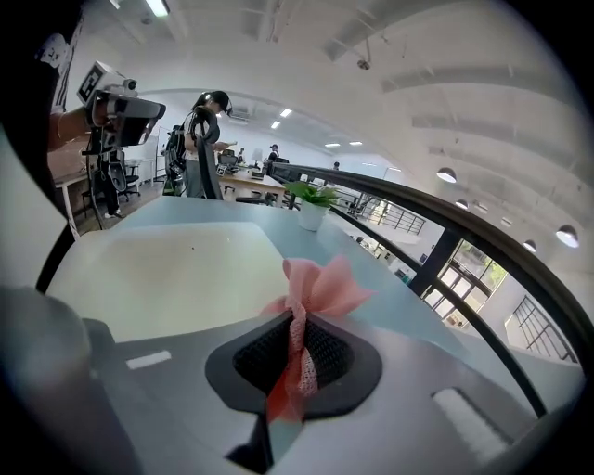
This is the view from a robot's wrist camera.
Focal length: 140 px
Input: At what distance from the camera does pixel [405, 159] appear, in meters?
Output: That's 3.619 m.
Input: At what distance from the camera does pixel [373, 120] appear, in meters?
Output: That's 2.756 m.
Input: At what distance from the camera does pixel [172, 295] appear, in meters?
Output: That's 0.146 m.
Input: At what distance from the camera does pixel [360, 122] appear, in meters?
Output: That's 2.808 m.
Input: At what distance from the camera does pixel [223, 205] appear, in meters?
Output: That's 0.509 m.
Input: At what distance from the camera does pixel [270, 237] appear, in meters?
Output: That's 0.377 m.
